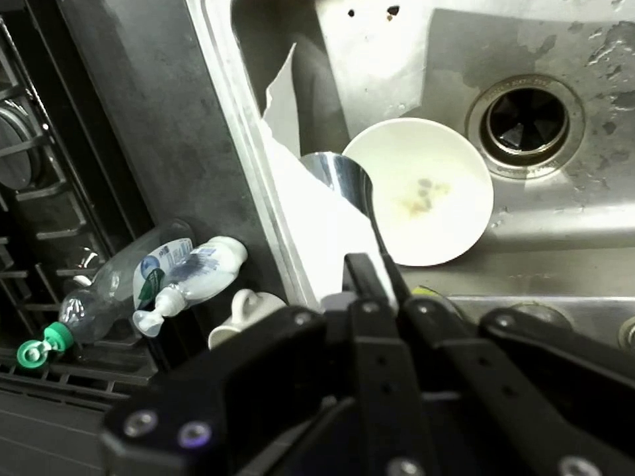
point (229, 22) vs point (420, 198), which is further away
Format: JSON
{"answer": "point (420, 198)"}
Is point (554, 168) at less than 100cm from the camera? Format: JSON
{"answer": true}
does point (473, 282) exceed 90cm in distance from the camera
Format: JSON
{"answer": false}
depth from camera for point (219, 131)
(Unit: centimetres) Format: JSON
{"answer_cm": 54.4}
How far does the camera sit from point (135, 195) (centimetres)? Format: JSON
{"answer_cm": 63.7}
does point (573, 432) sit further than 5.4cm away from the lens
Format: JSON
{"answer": true}
